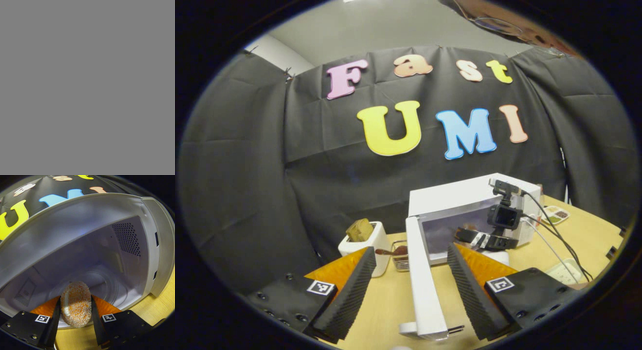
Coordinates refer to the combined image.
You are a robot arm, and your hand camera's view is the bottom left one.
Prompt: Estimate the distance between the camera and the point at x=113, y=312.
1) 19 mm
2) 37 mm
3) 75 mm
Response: 3

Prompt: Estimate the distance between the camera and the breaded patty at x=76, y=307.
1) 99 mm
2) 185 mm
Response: 1

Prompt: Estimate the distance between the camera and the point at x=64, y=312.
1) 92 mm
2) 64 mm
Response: 1

